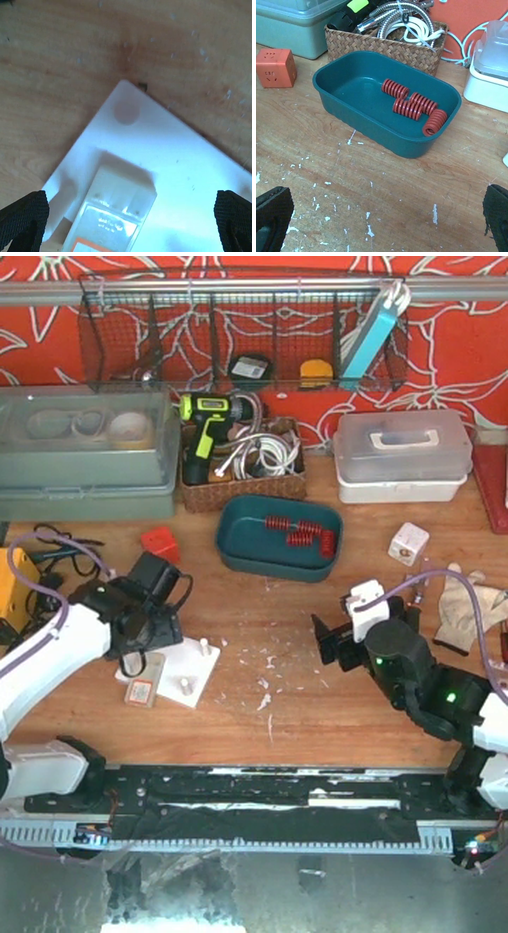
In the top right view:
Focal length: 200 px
- distance camera the surface at column 283, row 230
1) 8.9 cm
2) 13.2 cm
- 1
- Give me the range from the camera to the red springs at column 412, row 104.
1) 81.8 cm
2) 178.8 cm
3) 37.5 cm
4) 390.5 cm
- 3
- Range to the orange cube at column 272, row 68?
1) 70.3 cm
2) 21.5 cm
3) 38.9 cm
- 3
- Nearer to camera: the teal tray at column 372, row 118, or the surface at column 276, row 95?
1) the teal tray at column 372, row 118
2) the surface at column 276, row 95
- 1
- How far does the camera sit from the surface at column 374, row 244?
1) 11.6 cm
2) 5.6 cm
3) 24.4 cm
4) 2.7 cm
- 3
- What distance is there between the surface at column 456, row 125 and the teal tray at column 372, row 118?
1) 3.9 cm
2) 8.4 cm
3) 18.2 cm
- 3
